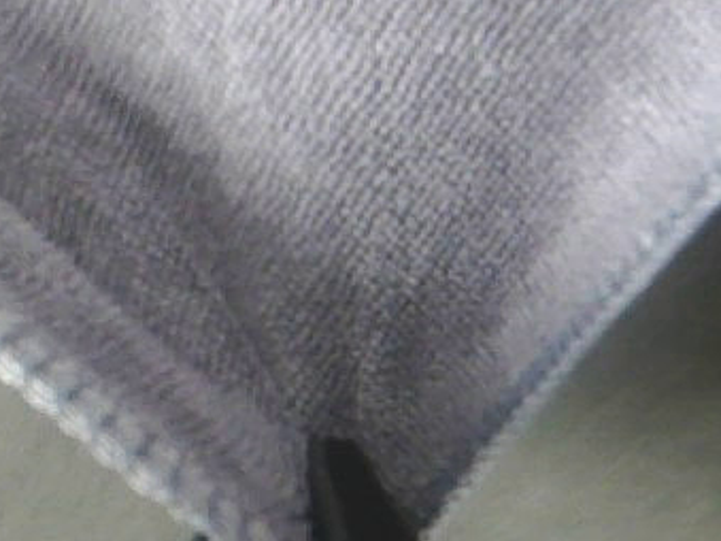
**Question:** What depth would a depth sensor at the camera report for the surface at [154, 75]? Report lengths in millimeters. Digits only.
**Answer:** 141

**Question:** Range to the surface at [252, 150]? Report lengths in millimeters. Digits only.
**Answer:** 140

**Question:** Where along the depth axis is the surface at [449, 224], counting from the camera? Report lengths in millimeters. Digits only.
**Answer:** 139

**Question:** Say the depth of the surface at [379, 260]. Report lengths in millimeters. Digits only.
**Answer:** 142

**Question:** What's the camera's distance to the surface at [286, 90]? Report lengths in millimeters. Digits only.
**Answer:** 136

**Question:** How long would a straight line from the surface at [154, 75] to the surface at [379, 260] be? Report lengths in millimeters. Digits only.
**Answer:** 39

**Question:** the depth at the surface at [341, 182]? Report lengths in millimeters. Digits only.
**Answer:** 138

